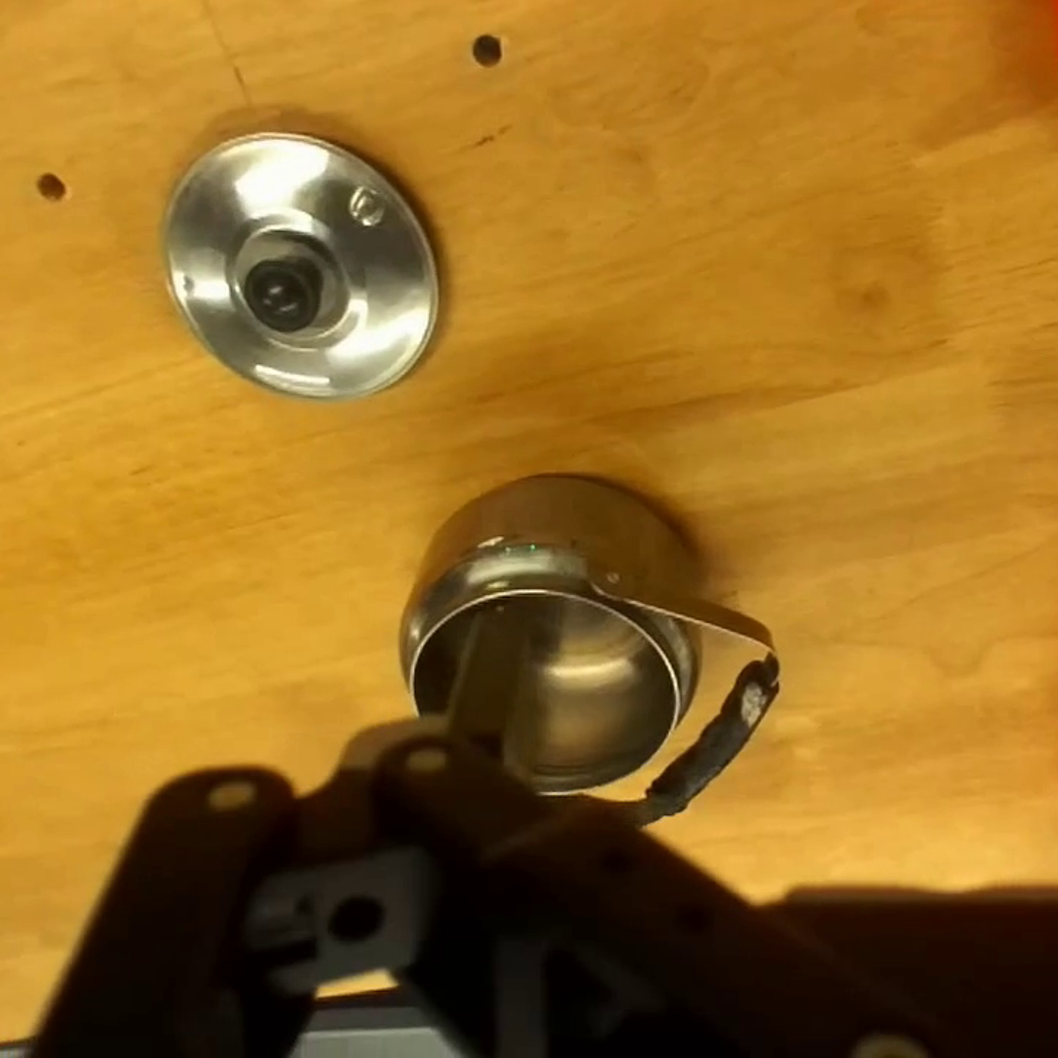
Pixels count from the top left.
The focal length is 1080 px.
Give your best guess for how wide the silver lid located at 299,252 is.
A) 92 mm B) 54 mm
Answer: A) 92 mm
